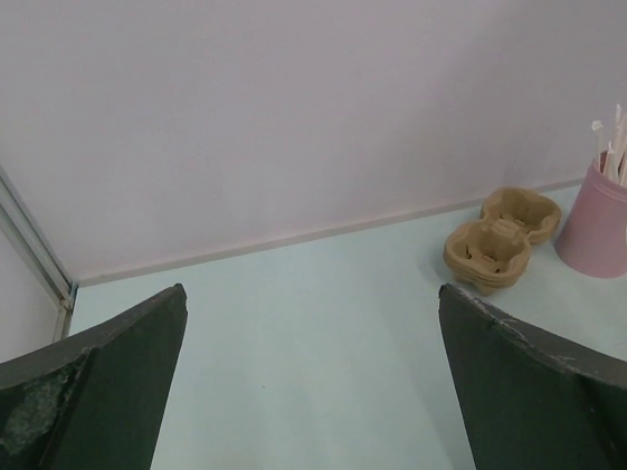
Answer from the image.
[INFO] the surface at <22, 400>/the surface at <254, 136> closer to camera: The surface at <22, 400>
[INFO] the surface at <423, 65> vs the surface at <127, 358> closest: The surface at <127, 358>
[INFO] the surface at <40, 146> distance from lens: 54.6 cm
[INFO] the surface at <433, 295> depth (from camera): 62.6 cm
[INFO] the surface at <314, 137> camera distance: 64.0 cm
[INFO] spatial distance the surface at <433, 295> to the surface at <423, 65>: 32.4 cm
